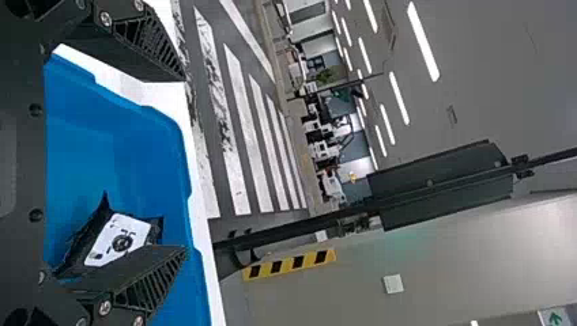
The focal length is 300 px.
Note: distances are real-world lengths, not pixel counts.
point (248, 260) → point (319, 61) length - 7.0 metres
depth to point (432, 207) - 1.6 metres
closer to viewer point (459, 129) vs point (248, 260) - point (248, 260)
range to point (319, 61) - 8.5 metres
